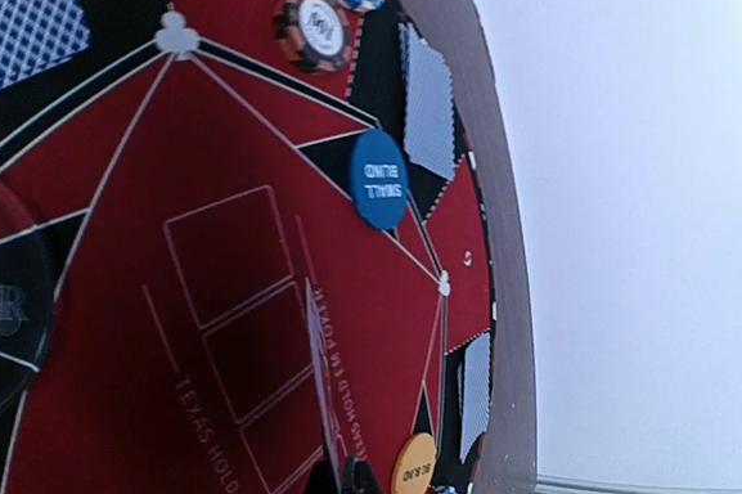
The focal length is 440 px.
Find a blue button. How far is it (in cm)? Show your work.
Pixel: (377, 164)
Endpoints: (379, 130), (379, 229)
Span in the image = 229 - 130 = 99 px
Real span ≈ 4.8 cm
Distance = focal length · real span / span in the image = 440 · 4.8 / 99 = 21.3 cm
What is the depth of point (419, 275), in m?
0.242
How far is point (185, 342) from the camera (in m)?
0.125
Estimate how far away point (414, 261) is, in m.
0.237
